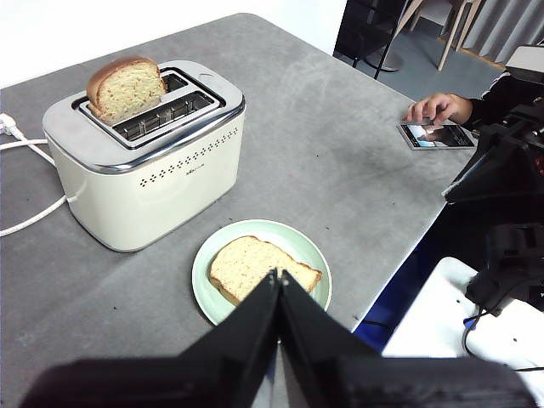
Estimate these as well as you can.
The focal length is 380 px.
Estimate the distance between the camera and the phone seen at (435, 133). Measure in centimetres. Leave out the unit. 89.2
From this vantage point, how far off is point (8, 112)? Measure in centimetres. Leave out the unit. 70.8
Compute the norm of the vector from point (184, 384) to the phone seen at (435, 133). Measure in centimetres. Leave out the unit. 93.9
Between point (8, 112) and point (200, 27), how far is it? Measure in centimetres. Leave out the unit. 54.1
